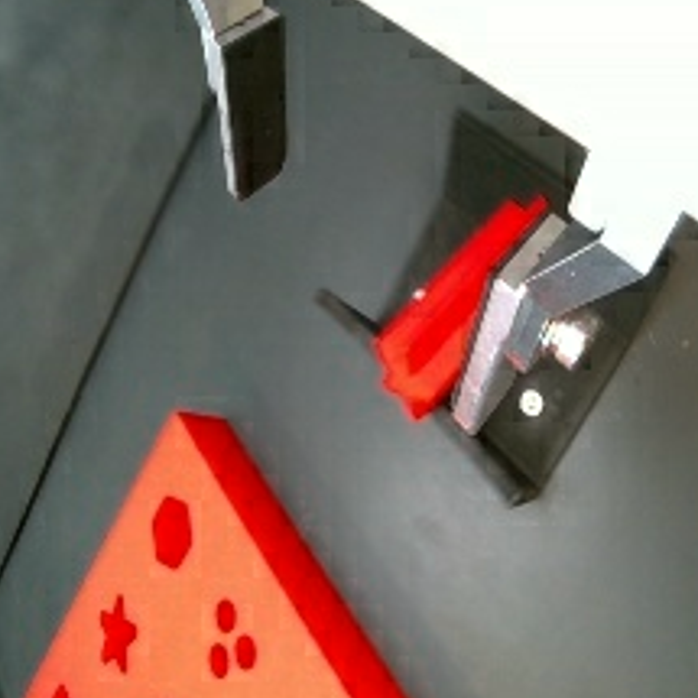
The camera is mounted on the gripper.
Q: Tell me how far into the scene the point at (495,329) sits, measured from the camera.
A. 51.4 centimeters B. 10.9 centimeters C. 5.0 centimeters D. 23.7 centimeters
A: B
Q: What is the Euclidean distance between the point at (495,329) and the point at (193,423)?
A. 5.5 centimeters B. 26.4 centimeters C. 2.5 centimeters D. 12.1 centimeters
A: B
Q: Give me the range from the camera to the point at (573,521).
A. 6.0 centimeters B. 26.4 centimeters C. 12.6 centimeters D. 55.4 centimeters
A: B
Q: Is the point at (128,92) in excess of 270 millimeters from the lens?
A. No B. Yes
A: B
